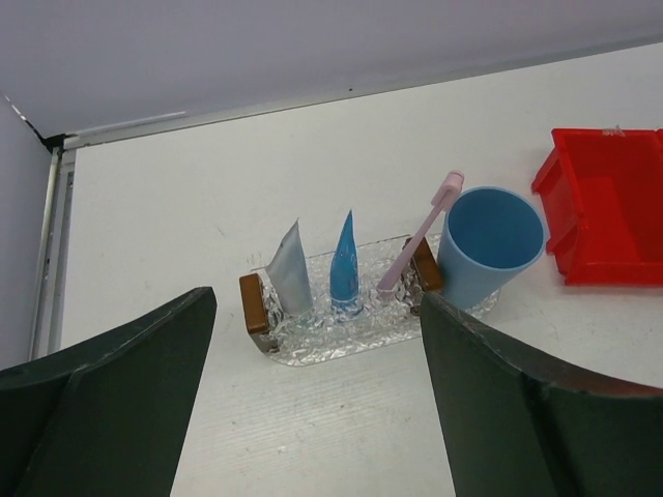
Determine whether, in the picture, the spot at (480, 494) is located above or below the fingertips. below
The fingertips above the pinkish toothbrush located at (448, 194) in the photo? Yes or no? no
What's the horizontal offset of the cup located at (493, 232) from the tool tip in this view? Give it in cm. right 16.9 centimeters
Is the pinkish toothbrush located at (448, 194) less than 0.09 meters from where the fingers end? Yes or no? no
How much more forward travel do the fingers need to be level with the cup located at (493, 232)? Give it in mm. 200 millimeters
